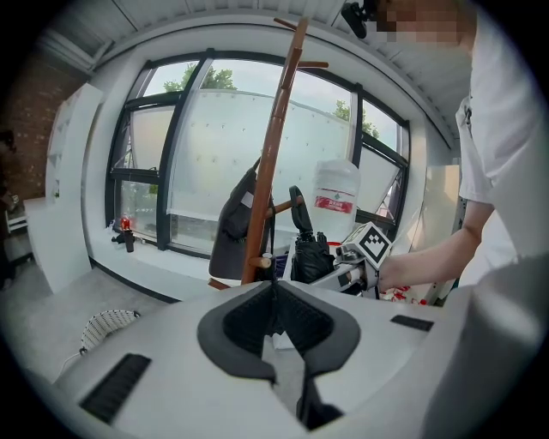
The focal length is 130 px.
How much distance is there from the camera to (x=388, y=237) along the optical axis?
138.6 cm

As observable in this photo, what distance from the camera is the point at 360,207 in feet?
4.510

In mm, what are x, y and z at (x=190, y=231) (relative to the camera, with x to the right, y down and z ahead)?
(-840, 136, 1157)

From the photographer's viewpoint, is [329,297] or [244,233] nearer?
[329,297]

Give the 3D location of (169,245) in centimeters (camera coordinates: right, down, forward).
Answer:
(-104.7, 27.2, 106.2)

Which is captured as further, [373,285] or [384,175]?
[384,175]

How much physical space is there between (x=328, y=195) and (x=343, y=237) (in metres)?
0.242

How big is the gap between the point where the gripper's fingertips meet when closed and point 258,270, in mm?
184

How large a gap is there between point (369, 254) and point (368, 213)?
1431 mm

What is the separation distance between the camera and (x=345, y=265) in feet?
0.698

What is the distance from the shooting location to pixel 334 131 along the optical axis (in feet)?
3.513

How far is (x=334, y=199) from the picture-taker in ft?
1.935

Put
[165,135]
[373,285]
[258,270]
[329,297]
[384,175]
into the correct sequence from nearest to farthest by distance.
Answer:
[329,297] → [373,285] → [258,270] → [165,135] → [384,175]

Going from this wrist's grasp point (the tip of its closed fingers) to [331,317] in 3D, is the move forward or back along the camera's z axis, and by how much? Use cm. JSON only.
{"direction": "back", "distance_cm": 5.9}

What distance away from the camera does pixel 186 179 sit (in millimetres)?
1012

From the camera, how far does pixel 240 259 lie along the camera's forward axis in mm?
304

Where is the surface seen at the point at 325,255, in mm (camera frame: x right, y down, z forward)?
(97, 71, 235)

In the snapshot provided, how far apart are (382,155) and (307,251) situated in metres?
1.700

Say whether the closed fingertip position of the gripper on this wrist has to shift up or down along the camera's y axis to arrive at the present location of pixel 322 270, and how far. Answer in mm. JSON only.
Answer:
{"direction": "down", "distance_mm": 44}

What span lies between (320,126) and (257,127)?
1.949 ft

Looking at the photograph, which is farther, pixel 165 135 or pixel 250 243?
pixel 165 135

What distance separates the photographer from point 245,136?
1005 mm

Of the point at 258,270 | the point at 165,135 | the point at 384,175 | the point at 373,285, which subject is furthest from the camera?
the point at 384,175

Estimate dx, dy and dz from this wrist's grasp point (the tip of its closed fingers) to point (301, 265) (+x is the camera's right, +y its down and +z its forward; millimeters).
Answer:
(42, 35, 123)

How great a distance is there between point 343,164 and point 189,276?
4.106 feet

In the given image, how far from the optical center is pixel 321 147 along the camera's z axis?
1.093 meters

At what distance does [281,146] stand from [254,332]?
1.221m
